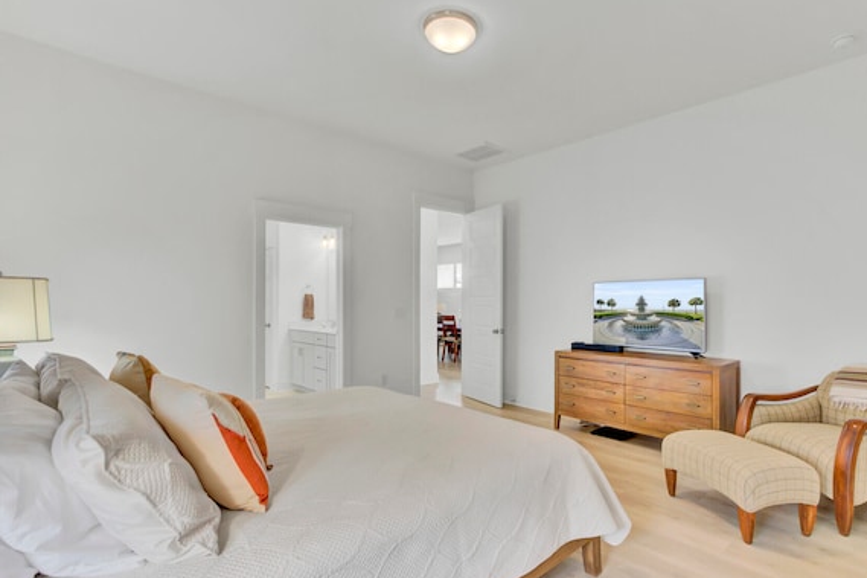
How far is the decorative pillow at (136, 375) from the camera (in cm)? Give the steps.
Edge pixels: (109, 374), (150, 402)
Actual size ≈ 19.6 cm
Size in the image = √((150 − 109)² + (402 − 374)²) = 50 px
Focal length ≈ 470 px
Distance = focal length × actual size ÷ size in the image = 470 × 19.6 ÷ 50 = 184.2 cm
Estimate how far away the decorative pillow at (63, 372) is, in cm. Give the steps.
Edge pixels: (40, 401), (91, 365)
Actual size ≈ 20.7 cm
Size in the image = √((91 − 40)² + (401 − 365)²) = 62 px
Distance = focal length × actual size ÷ size in the image = 470 × 20.7 ÷ 62 = 156.9 cm
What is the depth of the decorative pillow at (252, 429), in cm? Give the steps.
Edge pixels: (222, 392), (271, 469)
Actual size ≈ 33.0 cm
Size in the image = √((271 − 222)² + (469 − 392)²) = 91 px
Distance = focal length × actual size ÷ size in the image = 470 × 33.0 ÷ 91 = 170.4 cm
